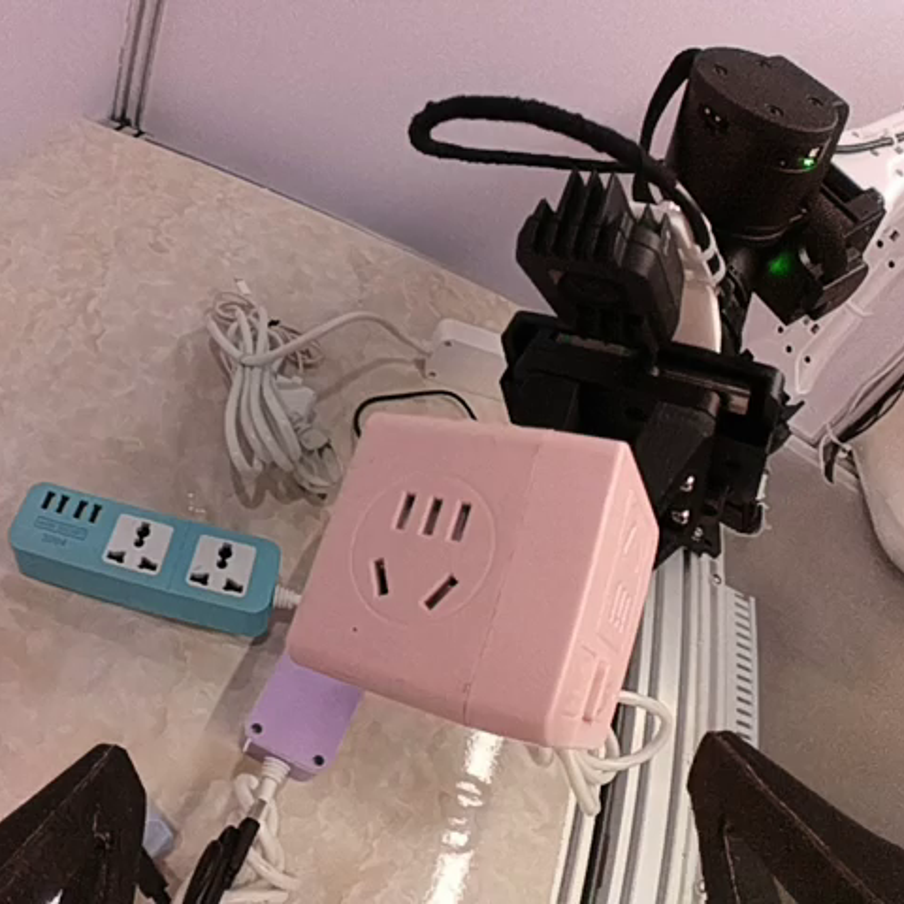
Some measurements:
In a horizontally mirrored copy of this shot, the plug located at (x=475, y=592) sits on which side of the socket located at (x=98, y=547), right or left?
Left.
When the gripper slides sideways to push the socket, which side of the gripper leads, left or right, from the camera's view?
Left.
If a fog effect that thickens with distance were added to this image, which of the plug or the socket would look more washed out?
The socket.
